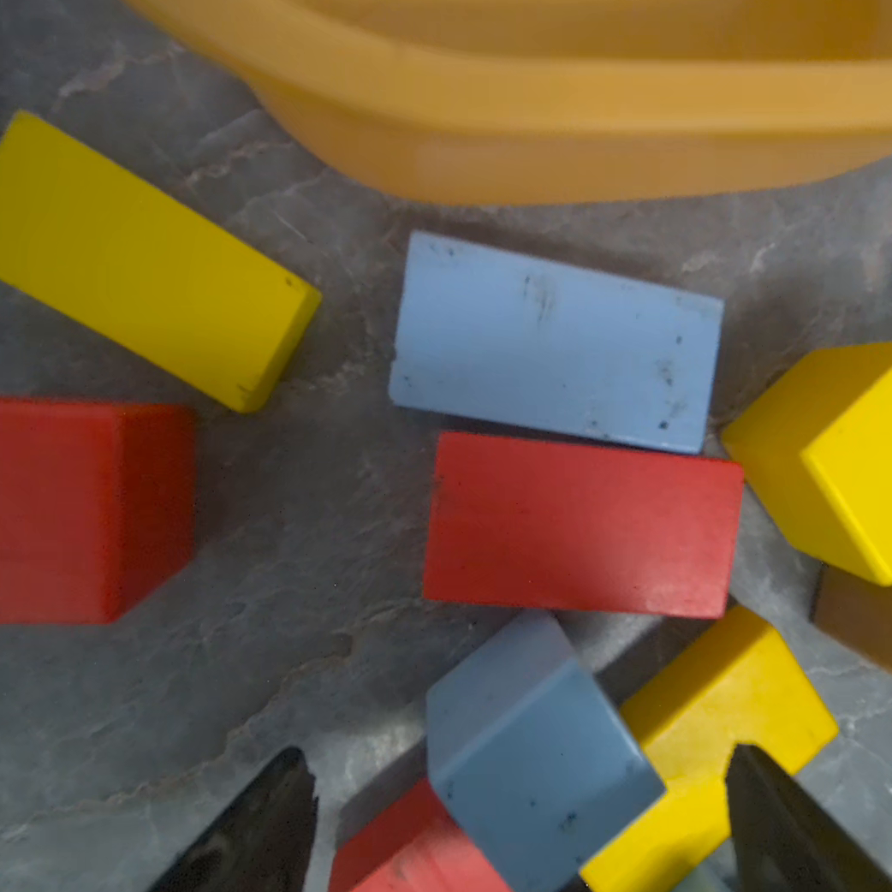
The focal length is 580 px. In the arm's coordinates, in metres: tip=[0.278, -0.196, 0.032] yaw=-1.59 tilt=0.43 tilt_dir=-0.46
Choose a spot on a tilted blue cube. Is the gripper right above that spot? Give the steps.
Tilted blue cube: at (528, 757)
Spot straight below the gripper: (519, 754)
Error right in the picture ≈ 0.001 m
Error up in the picture ≈ 0.000 m
Picture right, in the arm's axes = (cos(yaw), sin(yaw)) = (cos(-1.59), sin(-1.59)) = (-0.019, -1.000)
Picture up, in the arm's axes = (-sin(yaw), cos(yaw)) = (1.000, -0.019)
Move = error right × picture right + error up × picture up = 0.001 × (-0.019, -1.000) + 0.000 × (1.000, -0.019) = (0.000, -0.001) m
Target = tip + move = (0.278, -0.196) + (0.000, -0.001) = (0.278, -0.197) m
Distance to move = √(0.000² + (-0.001)²) = 0.001 m
Lined up (within 0.02 m)? 0.001 < 0.02, so yes
